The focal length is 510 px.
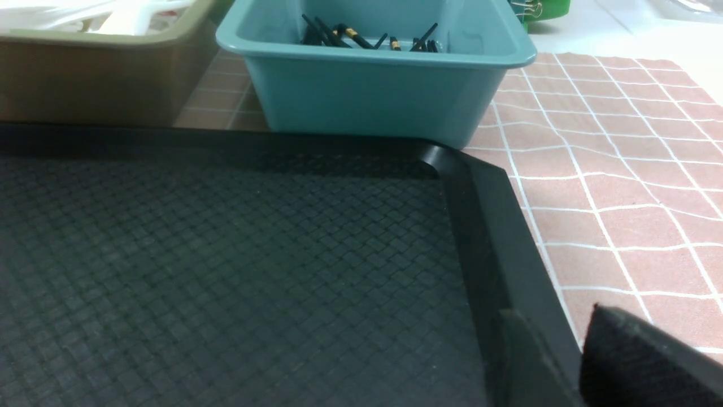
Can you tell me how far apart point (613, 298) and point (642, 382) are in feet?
0.797

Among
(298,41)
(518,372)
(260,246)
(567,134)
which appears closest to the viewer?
(518,372)

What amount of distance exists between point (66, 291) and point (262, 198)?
0.130m

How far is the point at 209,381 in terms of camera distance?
252 millimetres

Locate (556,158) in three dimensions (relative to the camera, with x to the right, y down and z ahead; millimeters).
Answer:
(152, -45, 422)

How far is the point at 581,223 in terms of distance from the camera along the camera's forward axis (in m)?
0.360

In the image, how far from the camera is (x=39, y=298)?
28.5cm

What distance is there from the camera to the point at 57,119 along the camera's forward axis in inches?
16.65

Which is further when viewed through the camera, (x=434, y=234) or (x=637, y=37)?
(x=637, y=37)

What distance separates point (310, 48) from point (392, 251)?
0.497ft

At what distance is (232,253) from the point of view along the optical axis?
318mm

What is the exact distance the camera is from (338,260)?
1.042 ft

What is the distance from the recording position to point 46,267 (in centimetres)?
30.3

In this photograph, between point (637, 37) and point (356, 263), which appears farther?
point (637, 37)

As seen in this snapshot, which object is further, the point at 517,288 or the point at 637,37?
the point at 637,37

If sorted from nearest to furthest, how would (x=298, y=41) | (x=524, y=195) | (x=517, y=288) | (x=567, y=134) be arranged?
(x=517, y=288) → (x=524, y=195) → (x=567, y=134) → (x=298, y=41)

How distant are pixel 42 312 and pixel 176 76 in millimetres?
203

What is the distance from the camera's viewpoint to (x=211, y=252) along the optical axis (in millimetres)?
318

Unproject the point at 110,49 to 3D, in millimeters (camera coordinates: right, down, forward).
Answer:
(-184, -115, 363)

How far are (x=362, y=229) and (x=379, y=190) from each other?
0.146ft

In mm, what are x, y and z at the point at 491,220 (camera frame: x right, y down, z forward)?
(73, 5, 313)

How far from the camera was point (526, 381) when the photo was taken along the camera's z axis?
86mm

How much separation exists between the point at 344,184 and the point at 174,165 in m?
0.129
